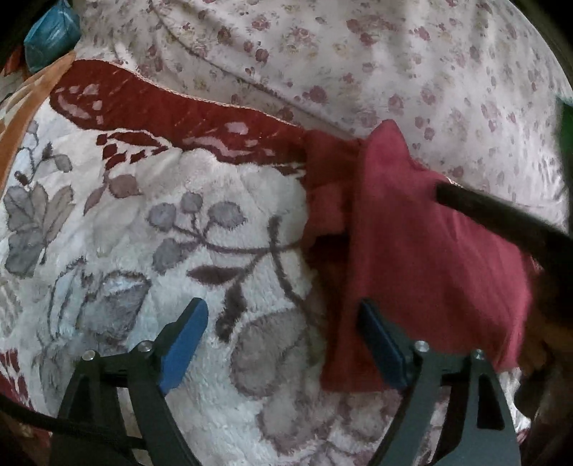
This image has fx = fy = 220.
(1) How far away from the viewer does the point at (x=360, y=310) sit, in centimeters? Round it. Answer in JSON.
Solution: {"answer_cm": 11}
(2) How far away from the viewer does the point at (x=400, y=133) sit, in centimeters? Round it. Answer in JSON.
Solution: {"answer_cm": 19}
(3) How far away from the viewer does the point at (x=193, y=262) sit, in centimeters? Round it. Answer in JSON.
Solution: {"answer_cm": 13}
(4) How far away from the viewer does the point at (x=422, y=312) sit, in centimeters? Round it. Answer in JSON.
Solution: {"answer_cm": 11}
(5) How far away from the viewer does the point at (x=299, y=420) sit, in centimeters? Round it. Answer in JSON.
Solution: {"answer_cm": 9}
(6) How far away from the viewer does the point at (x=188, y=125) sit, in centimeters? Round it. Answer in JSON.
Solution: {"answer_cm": 24}
